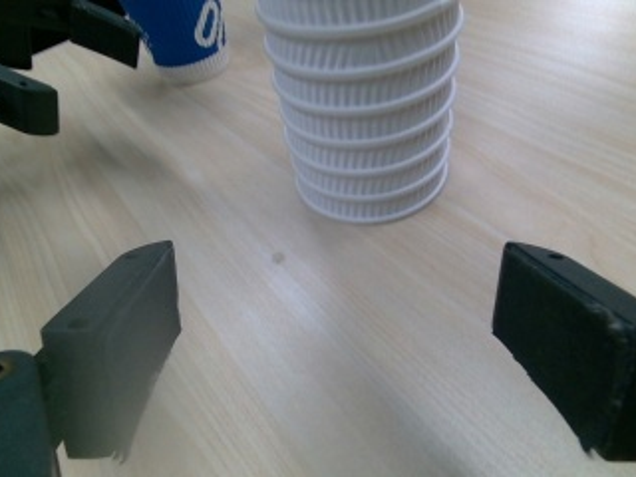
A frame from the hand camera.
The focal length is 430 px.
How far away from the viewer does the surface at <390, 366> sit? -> 0.158 m
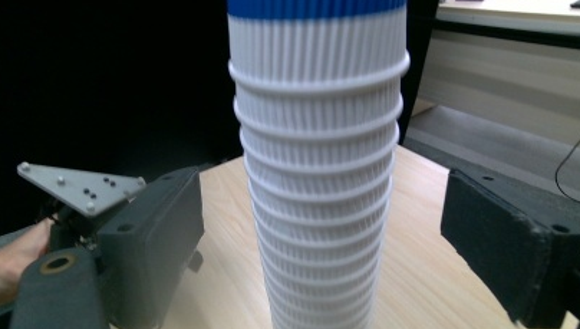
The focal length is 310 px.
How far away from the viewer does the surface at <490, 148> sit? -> 1.754 m
